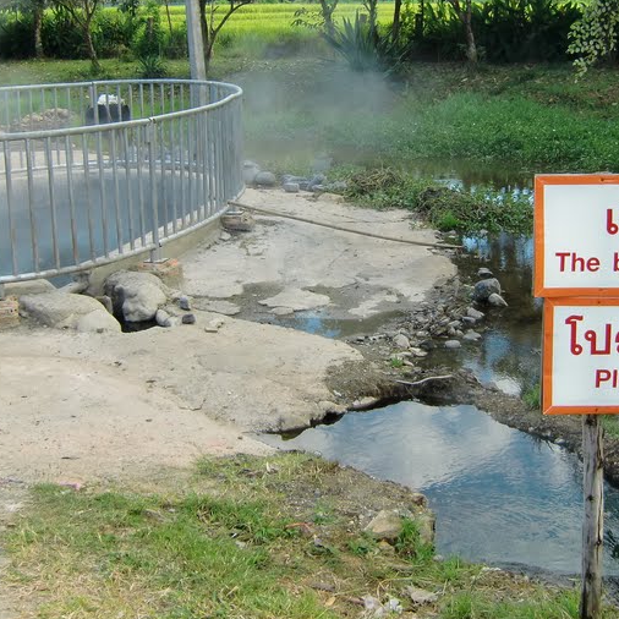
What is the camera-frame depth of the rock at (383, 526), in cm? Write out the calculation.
Edges: (364, 526), (403, 526)
Actual span across the line of sight ≈ 18.4 cm
Span in pixels = 403 - 364 = 39 px
Focal length ≈ 1040 px
Depth = focal length · actual span / span in pixels = 1040 · 18.4 / 39 = 490.7 cm
